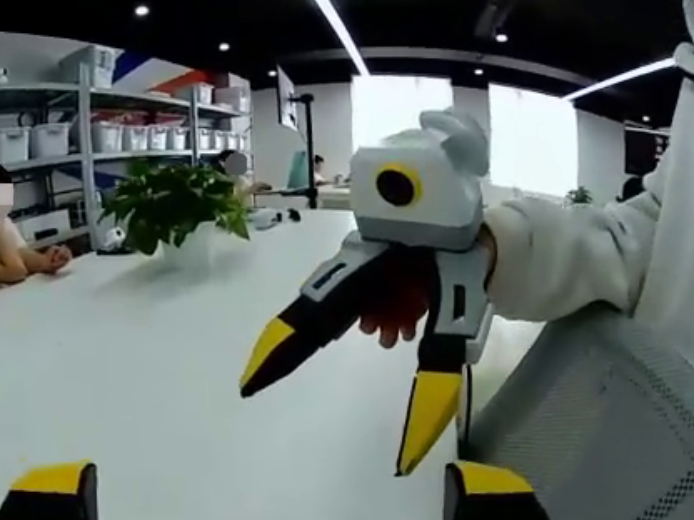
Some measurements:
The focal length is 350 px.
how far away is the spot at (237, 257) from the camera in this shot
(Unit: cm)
Looks like 96.8 centimetres.
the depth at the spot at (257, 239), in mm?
I'd say 1224 millimetres.
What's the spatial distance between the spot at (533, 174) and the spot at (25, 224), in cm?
Approximately 646.3 centimetres.
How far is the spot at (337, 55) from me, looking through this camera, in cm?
It's about 472.0 centimetres away.
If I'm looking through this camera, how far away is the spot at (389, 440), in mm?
I'd say 316 millimetres.
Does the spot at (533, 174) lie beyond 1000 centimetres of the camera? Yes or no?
no
